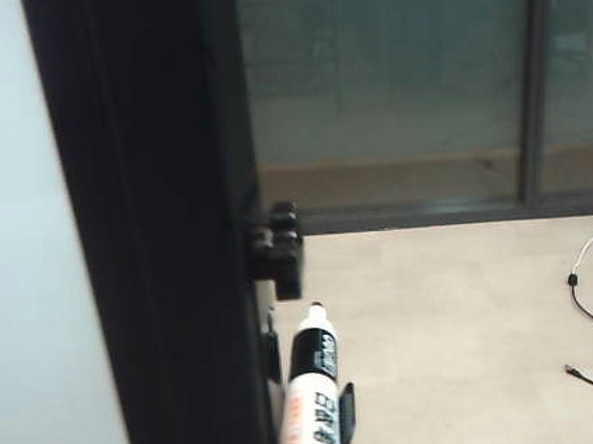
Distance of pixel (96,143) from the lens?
0.12 metres
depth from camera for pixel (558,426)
1.31 metres
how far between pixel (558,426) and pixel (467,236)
1.01 metres
